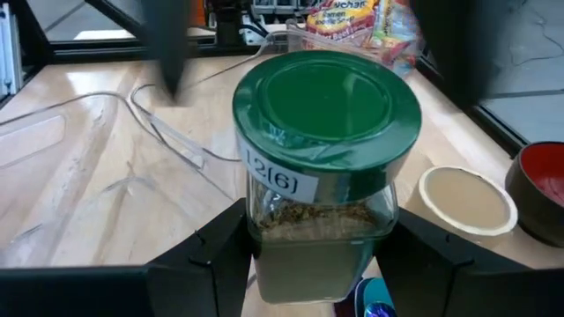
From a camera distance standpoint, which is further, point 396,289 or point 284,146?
point 396,289

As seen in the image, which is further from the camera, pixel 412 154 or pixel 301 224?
pixel 412 154

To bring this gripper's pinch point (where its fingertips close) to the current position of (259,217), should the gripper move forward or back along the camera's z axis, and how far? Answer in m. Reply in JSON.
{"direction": "back", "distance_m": 0.029}

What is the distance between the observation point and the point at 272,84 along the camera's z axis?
0.071 meters

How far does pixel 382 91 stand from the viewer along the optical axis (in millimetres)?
71

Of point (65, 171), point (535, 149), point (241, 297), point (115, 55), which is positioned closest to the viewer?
point (241, 297)

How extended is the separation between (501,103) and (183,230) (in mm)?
2595

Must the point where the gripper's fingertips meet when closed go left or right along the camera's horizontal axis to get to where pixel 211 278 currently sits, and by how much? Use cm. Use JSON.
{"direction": "left", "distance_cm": 2.5}

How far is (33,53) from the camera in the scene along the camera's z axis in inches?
21.39

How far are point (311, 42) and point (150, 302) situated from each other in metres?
0.455

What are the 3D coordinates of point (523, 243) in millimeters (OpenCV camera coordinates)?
(246, 85, 288)

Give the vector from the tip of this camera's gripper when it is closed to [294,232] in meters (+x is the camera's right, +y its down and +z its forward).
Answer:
(-0.007, 0.002, -0.029)

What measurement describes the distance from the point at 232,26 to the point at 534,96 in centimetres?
264.7

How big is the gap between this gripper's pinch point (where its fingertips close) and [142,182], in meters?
0.295

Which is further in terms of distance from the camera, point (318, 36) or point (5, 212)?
point (318, 36)

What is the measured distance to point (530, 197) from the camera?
0.260 m

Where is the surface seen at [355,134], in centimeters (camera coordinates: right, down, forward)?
(1.6, -0.6, 6.3)

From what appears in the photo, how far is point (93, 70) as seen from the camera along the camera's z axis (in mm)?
560

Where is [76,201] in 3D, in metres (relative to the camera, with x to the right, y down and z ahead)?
(-0.235, 0.046, 0.320)

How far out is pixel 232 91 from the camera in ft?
1.664

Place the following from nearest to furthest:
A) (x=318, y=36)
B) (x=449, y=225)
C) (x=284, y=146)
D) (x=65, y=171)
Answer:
(x=284, y=146) < (x=449, y=225) < (x=65, y=171) < (x=318, y=36)

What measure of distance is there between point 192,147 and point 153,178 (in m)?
0.068

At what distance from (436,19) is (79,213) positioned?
363 mm

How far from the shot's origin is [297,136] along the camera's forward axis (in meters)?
0.063

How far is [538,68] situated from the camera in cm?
257.3

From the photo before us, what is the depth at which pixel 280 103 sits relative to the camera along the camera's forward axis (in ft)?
0.222

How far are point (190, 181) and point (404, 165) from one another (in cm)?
27.3
